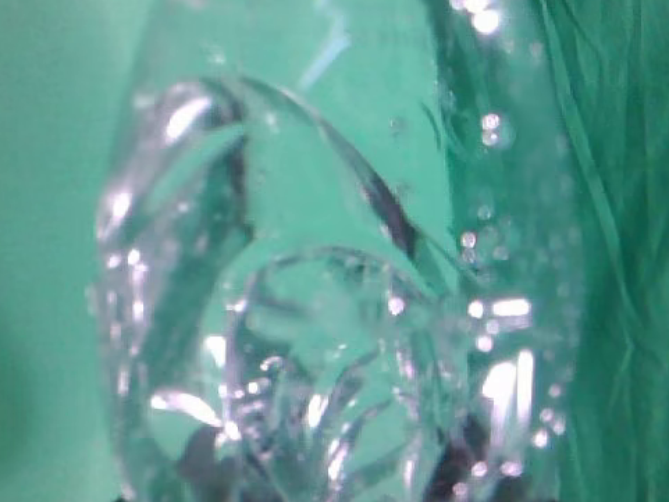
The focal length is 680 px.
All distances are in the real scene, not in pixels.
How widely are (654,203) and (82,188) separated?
27.5 cm

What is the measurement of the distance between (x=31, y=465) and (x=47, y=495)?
0.010m

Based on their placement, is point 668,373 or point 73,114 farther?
point 668,373

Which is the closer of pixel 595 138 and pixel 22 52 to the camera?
pixel 22 52

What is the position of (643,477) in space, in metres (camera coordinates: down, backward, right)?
(0.115, -0.351, 0.156)

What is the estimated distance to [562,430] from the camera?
0.369 metres

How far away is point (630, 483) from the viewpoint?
354mm

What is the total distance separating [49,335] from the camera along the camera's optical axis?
0.190 metres

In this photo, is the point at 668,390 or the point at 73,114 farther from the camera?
the point at 668,390

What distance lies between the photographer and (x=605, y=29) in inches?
13.95

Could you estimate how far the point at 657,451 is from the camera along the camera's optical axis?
0.347 metres

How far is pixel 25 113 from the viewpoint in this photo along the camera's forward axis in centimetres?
19.0

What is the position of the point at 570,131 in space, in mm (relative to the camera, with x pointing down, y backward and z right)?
(-64, -363, 126)

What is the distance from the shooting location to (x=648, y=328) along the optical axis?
0.348 meters

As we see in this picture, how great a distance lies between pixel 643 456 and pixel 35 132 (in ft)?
1.046

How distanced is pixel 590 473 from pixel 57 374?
286 millimetres

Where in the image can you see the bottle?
(333,316)

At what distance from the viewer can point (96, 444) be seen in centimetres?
20.0
